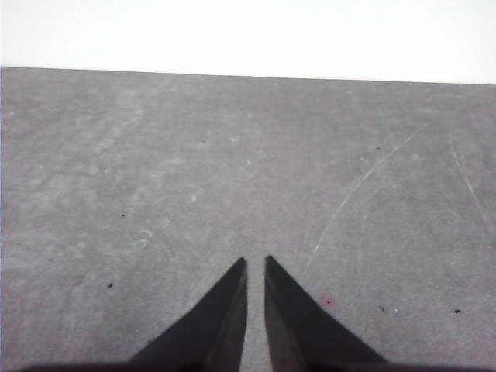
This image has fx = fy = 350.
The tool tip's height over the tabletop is 11.5 cm.
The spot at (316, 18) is 11.0 cm above the tabletop.
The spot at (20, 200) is 0.0 cm above the tabletop.
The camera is 20.8 cm above the tabletop.
